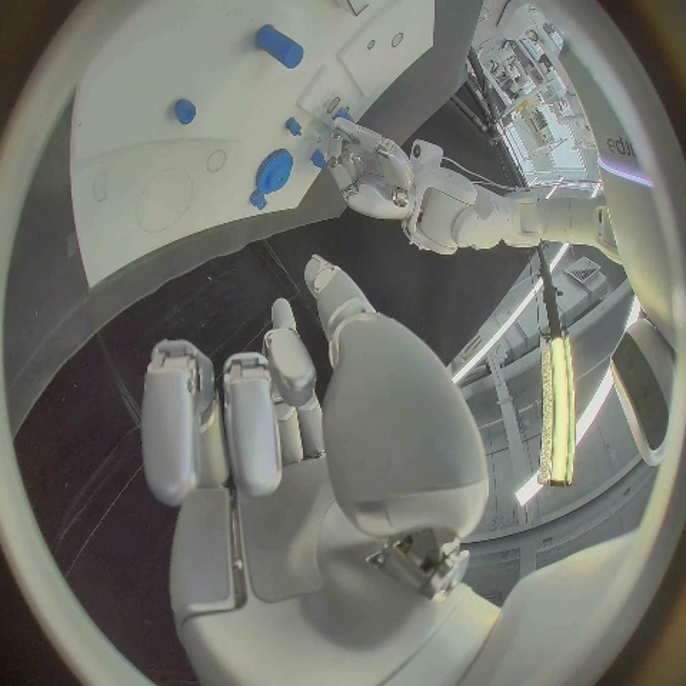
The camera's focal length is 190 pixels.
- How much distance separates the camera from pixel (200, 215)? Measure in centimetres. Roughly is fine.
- Roughly 18 centimetres.
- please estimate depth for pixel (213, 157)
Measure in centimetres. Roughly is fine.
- It's roughly 14 centimetres from the lens.
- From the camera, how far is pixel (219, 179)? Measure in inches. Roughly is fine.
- That's 7 inches.
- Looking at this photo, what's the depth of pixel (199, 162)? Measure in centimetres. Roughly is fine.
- Around 13 centimetres.
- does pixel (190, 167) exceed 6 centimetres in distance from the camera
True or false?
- true
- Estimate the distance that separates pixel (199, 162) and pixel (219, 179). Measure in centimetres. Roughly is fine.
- Close to 4 centimetres.
